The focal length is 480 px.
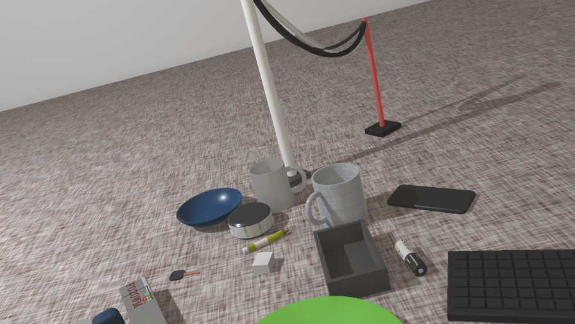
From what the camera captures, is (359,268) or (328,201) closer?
(359,268)

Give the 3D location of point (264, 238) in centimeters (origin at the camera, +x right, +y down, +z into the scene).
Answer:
(-4.1, 13.7, 86.2)

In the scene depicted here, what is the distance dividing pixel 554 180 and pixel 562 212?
0.101 m

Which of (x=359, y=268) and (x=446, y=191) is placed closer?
(x=359, y=268)

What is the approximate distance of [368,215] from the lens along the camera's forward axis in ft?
2.852

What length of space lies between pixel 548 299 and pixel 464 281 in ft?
0.322

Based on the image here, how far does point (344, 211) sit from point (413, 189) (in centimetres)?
15.9

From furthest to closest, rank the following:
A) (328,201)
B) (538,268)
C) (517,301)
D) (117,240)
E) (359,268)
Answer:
(117,240)
(328,201)
(359,268)
(538,268)
(517,301)

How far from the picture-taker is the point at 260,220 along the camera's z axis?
34.74 inches

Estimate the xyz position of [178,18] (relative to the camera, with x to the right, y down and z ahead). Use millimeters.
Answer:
(-633, -831, 2790)

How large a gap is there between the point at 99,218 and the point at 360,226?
664mm

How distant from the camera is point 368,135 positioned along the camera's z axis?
47.46 inches

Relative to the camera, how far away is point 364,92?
1.539 metres

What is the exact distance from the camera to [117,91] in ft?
8.496

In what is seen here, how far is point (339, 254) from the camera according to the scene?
0.778 meters

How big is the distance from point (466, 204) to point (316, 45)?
45.9 centimetres

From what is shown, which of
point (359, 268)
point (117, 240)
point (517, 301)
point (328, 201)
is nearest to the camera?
point (517, 301)

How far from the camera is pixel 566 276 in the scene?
602mm

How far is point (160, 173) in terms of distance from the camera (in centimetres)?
131.2

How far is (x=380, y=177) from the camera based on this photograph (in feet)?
3.255

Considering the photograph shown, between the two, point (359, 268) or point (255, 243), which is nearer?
point (359, 268)

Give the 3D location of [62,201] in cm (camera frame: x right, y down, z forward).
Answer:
(-60.9, 10.7, 129.8)

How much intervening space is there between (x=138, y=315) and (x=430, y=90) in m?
1.039
